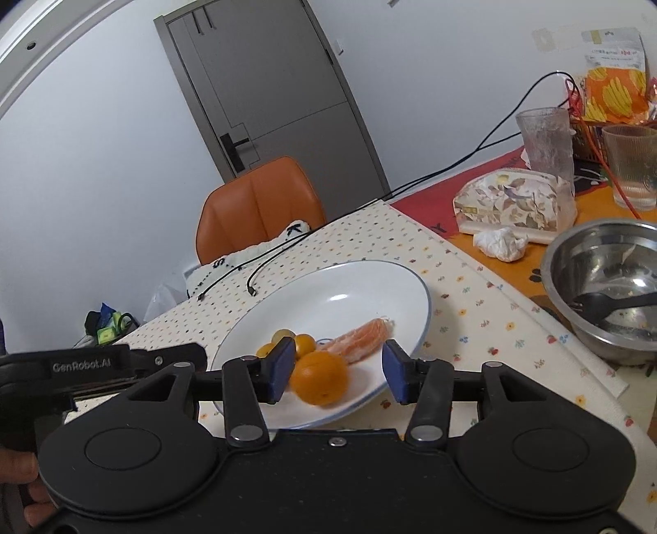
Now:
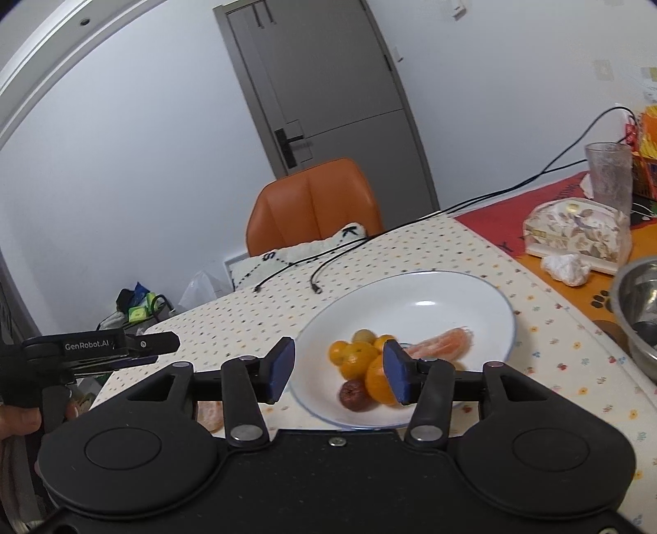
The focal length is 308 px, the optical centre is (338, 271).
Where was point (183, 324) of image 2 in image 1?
[136, 340]
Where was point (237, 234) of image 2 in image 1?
[193, 244]
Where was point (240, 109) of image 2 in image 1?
[185, 118]
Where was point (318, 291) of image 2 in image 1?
[254, 293]
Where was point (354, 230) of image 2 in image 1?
[298, 228]
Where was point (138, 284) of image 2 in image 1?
[104, 304]
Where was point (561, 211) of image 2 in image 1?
[490, 184]
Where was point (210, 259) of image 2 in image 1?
[169, 272]
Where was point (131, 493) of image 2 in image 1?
on the gripper
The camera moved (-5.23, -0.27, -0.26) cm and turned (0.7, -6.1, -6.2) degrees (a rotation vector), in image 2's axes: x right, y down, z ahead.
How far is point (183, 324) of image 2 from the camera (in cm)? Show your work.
Same point in image 1: (136, 340)
Lens distortion: too large to triangulate
Depth: about 55.2 cm
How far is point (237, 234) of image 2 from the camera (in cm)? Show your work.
Same point in image 1: (193, 244)
Lens distortion: too large to triangulate
Depth: about 175.6 cm
